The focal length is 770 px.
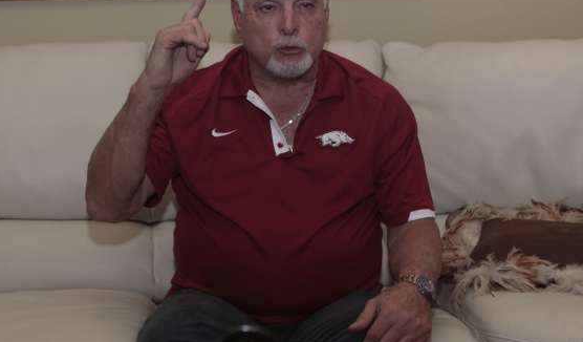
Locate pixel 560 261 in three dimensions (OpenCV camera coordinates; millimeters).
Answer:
(634, 213, 1820)

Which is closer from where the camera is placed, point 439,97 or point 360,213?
point 360,213

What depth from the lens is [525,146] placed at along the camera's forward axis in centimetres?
210

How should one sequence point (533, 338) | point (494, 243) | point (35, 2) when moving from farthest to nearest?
point (35, 2), point (494, 243), point (533, 338)

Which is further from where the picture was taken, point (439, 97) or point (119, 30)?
point (119, 30)

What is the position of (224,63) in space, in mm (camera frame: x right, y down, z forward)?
(-162, -262, 1868)

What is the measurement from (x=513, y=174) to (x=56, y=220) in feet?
4.10

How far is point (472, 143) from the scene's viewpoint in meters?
2.10

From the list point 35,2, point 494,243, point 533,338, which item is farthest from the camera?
point 35,2

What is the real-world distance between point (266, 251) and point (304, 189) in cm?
16

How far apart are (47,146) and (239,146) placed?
0.61 metres

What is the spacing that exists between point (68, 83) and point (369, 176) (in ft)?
2.92

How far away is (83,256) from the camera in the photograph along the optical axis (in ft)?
6.60

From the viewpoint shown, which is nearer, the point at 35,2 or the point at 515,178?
the point at 515,178

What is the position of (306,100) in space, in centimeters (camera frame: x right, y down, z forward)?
(4, -17, 183)

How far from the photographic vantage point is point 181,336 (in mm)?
1452

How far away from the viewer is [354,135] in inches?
69.2

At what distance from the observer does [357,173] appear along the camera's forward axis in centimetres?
173

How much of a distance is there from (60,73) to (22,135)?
0.20 metres

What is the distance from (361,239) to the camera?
173cm

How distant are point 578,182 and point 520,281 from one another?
46 cm

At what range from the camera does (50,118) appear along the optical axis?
2051mm

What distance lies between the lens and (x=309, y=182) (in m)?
1.72
